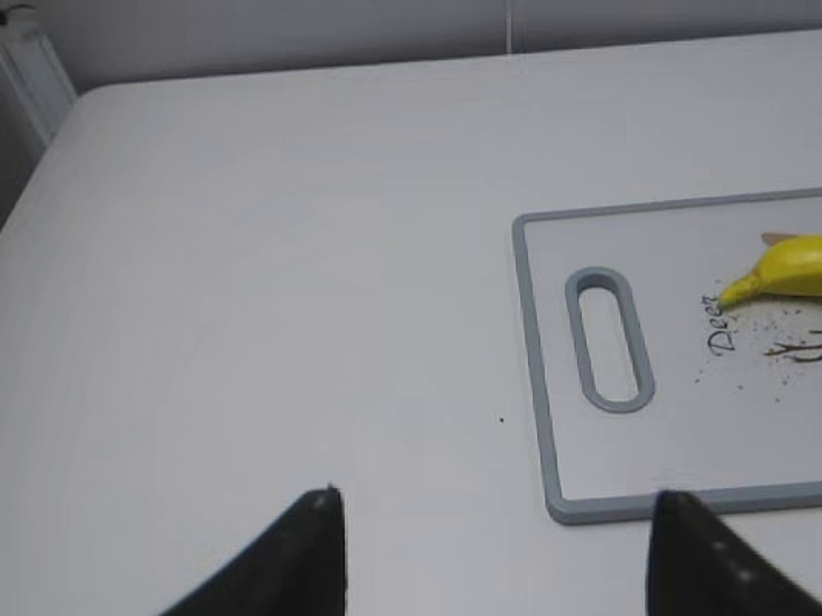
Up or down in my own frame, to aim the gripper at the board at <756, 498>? down
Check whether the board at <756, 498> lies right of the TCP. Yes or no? yes
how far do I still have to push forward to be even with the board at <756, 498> 0.221 m
